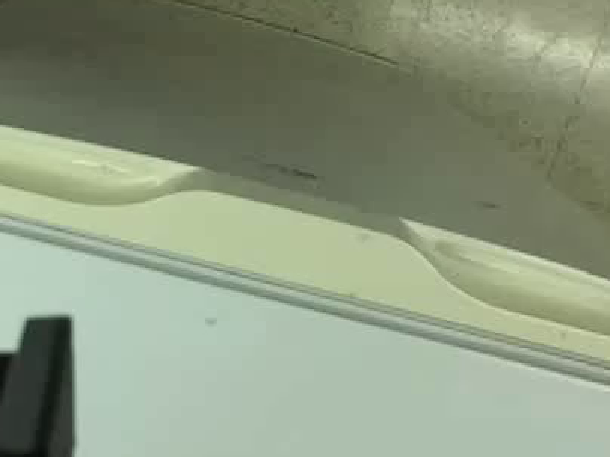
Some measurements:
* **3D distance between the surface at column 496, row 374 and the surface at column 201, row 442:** 16.4 centimeters.
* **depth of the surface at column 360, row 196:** 64.8 centimeters.
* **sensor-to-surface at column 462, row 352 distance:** 61.0 centimeters.
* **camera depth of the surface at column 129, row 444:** 60.7 centimeters.
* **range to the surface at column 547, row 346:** 61.2 centimeters.
